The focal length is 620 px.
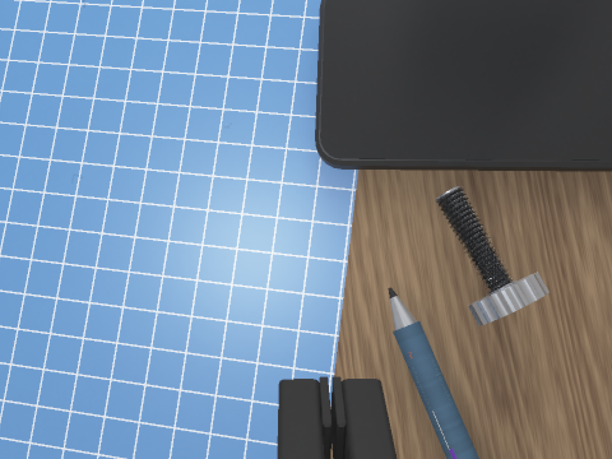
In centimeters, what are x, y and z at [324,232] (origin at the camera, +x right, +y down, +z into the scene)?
(0.6, 0.1, 21.9)

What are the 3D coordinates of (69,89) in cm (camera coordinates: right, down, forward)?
(-9.2, -5.4, 23.8)

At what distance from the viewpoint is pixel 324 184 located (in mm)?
221

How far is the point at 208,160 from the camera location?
0.227 meters

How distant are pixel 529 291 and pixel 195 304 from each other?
0.111 m

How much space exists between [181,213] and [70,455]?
0.306 ft

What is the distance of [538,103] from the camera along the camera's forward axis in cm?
21.0

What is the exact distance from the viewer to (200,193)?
22.6 cm

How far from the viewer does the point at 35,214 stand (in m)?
0.231

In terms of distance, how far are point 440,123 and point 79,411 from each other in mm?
161

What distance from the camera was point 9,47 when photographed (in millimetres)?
244

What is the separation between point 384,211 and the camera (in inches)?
8.58

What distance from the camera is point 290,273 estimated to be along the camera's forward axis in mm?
217

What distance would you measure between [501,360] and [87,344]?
0.144 m
